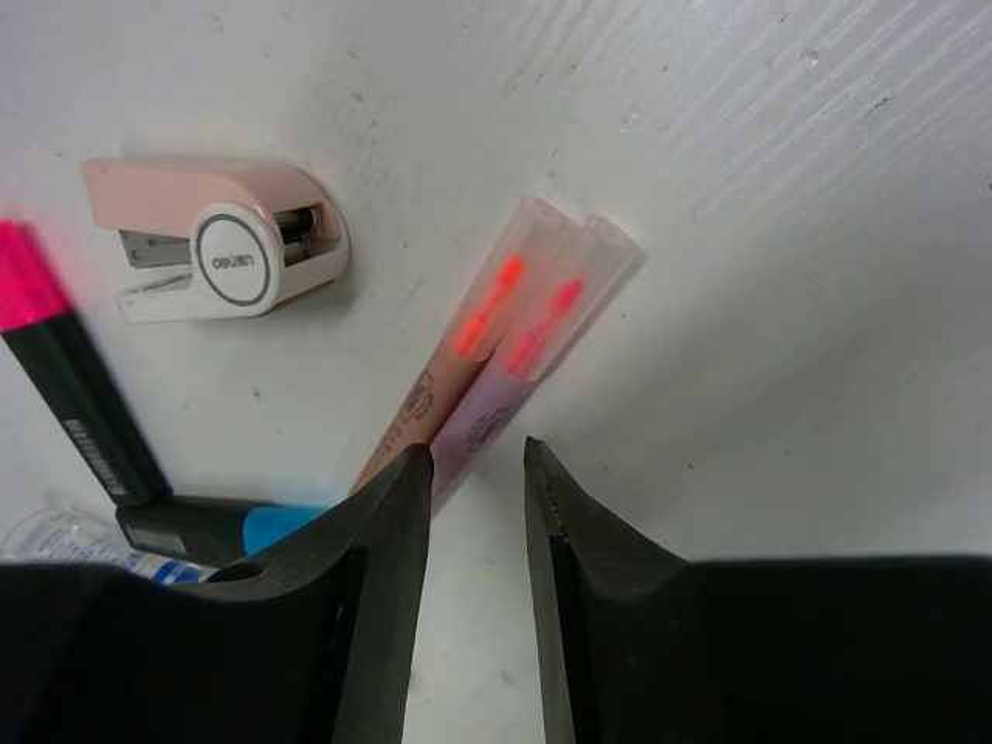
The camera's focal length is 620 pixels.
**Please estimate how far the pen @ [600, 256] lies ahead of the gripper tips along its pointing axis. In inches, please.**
0.8 inches

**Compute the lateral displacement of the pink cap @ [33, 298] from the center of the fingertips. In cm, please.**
left 14.6 centimeters

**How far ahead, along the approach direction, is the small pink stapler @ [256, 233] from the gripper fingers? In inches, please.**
1.1 inches

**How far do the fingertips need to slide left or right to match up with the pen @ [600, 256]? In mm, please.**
right 27 millimeters

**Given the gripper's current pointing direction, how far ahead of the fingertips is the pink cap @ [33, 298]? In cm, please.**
6.6 centimeters

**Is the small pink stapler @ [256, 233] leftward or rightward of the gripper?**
left

